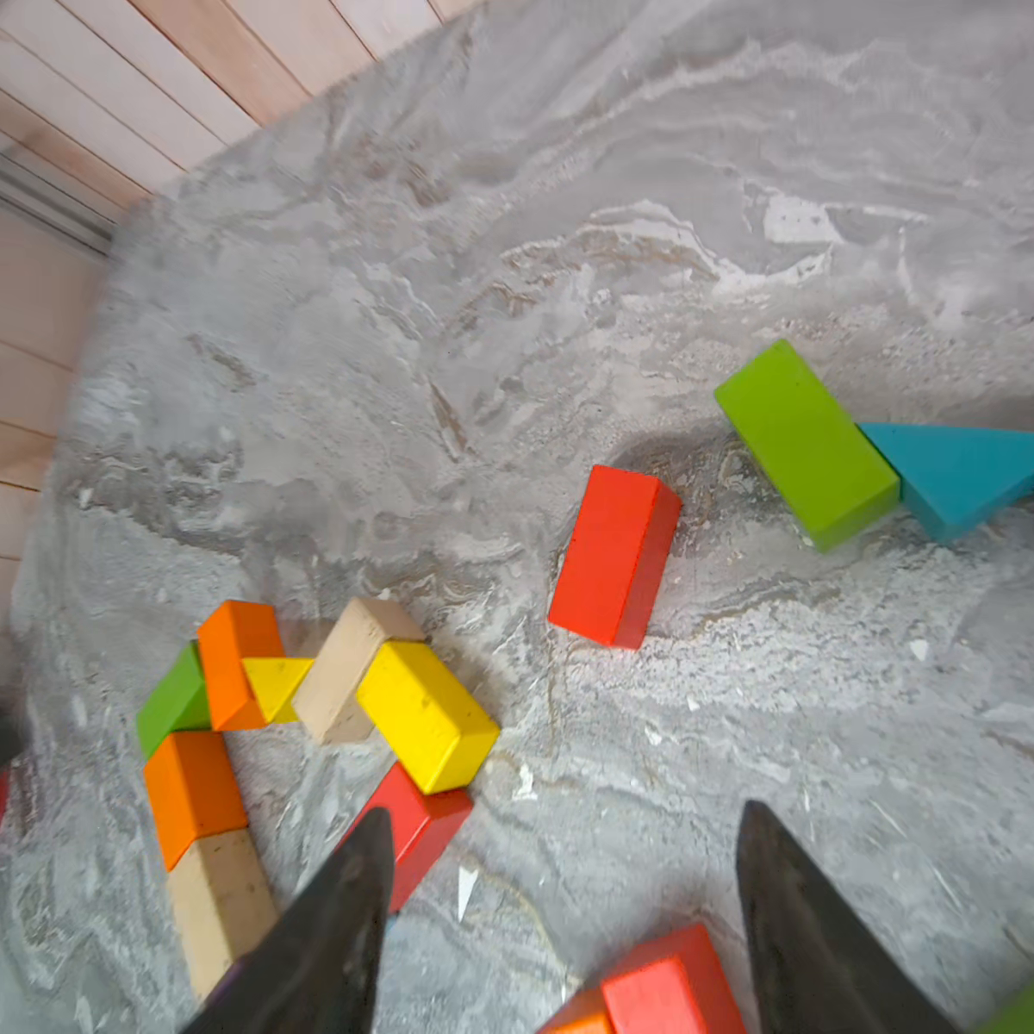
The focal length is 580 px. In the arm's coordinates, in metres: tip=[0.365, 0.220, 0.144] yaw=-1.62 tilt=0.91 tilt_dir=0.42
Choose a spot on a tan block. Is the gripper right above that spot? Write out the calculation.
Tan block: pixel (376, 622)
Where the gripper would land: (754, 776)
Offset right in the image ≈ -0.156 m
Offset up in the image ≈ 0.054 m
Image right, in the arm's axes = (cos(yaw), sin(yaw)) = (cos(-1.62), sin(-1.62)) = (-0.049, -0.999)
Image up, in the arm's axes = (-sin(yaw), cos(yaw)) = (0.999, -0.049)
Move = offset right × image right + offset up × image up = -0.156 × (-0.049, -0.999) + 0.054 × (0.999, -0.049) = (0.062, 0.153) m
Goal = tip + move = (0.365, 0.220) + (0.062, 0.153) = (0.427, 0.373) m
Length of the move = √(0.062² + 0.153²) = 0.165 m
Lined up (within 0.02 m)? 0.165 ≥ 0.02, so no
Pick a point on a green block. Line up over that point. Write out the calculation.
Green block: pixel (819, 457)
Where the gripper would land: (754, 776)
Offset right in the image ≈ 0.036 m
Offset up in the image ≈ 0.091 m
Image right, in the arm's axes = (cos(yaw), sin(yaw)) = (cos(-1.62), sin(-1.62)) = (-0.049, -0.999)
Image up, in the arm's axes = (-sin(yaw), cos(yaw)) = (0.999, -0.049)
Move = offset right × image right + offset up × image up = 0.036 × (-0.049, -0.999) + 0.091 × (0.999, -0.049) = (0.089, -0.040) m
Goal = tip + move = (0.365, 0.220) + (0.089, -0.040) = (0.454, 0.180) m
Length of the move = √(0.089² + (-0.040)²) = 0.098 m
Lined up to begin with (within 0.02 m)? 0.098 ≥ 0.02, so no
